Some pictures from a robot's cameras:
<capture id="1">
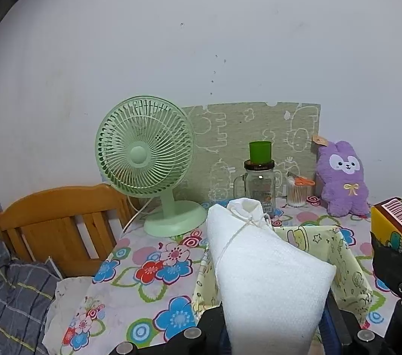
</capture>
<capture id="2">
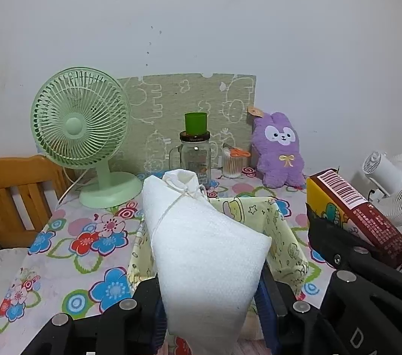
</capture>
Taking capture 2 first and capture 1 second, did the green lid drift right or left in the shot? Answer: right
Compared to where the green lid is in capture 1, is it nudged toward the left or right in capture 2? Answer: left
